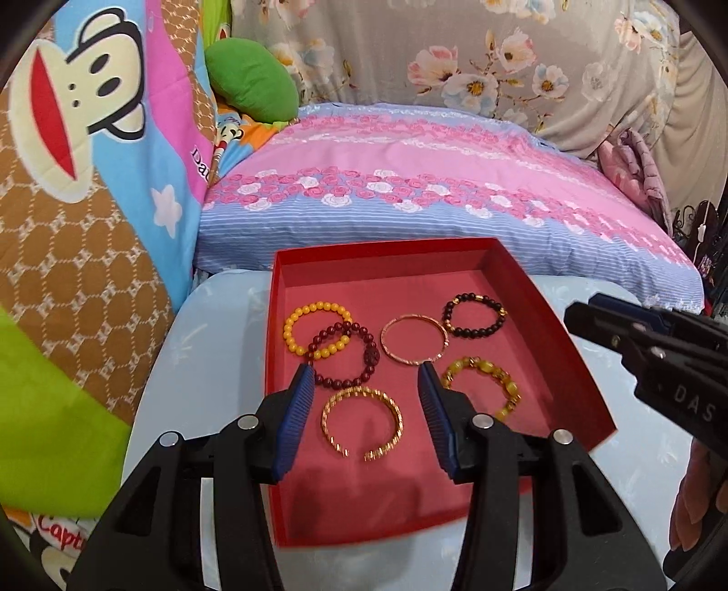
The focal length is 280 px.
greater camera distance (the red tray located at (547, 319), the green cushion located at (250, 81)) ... the green cushion
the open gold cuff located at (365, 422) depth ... 194 mm
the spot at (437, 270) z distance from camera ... 307 mm
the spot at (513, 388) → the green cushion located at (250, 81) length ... 797 mm
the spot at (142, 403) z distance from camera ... 181 mm
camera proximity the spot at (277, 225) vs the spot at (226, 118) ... the spot at (277, 225)
